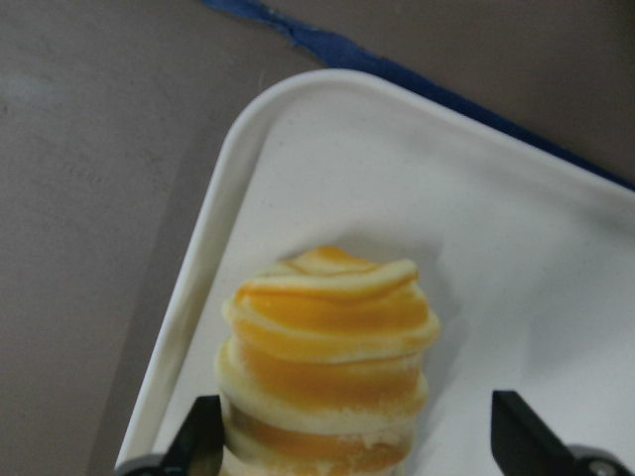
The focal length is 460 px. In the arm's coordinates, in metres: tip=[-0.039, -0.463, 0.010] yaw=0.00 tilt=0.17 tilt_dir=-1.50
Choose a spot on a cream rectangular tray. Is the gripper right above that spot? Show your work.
Cream rectangular tray: pixel (342, 159)
Going straight down, the gripper lands at: (353, 405)
Offset right in the picture ≈ -0.003 m
Offset up in the picture ≈ 0.084 m
Picture right, in the arm's axes = (cos(yaw), sin(yaw)) = (cos(0.00), sin(0.00)) = (1.000, 0.000)
Picture up, in the arm's axes = (-sin(yaw), cos(yaw)) = (0.000, 1.000)
Move = offset right × picture right + offset up × picture up = -0.003 × (1.000, 0.000) + 0.084 × (0.000, 1.000) = (-0.003, 0.084) m
New position = tip + move = (-0.039, -0.463) + (-0.003, 0.084) = (-0.042, -0.379) m
Length of the move = √((-0.003)² + 0.084²) = 0.084 m
Lined up (within 0.02 m)? 0.084 ≥ 0.02, so no
